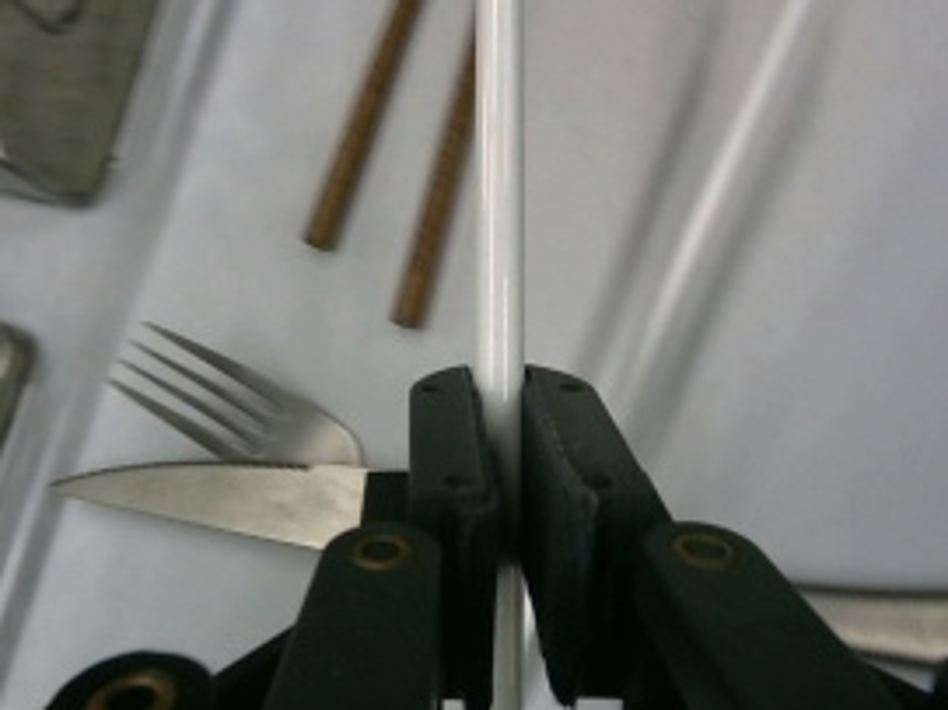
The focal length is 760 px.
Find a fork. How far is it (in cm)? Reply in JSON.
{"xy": [250, 421], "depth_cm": 19.6}
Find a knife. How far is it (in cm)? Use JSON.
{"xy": [292, 505], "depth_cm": 18.2}
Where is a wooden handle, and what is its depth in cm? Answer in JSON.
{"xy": [344, 176], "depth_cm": 20.1}
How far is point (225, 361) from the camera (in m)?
0.20
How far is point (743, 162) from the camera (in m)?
0.18
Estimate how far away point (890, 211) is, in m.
0.17
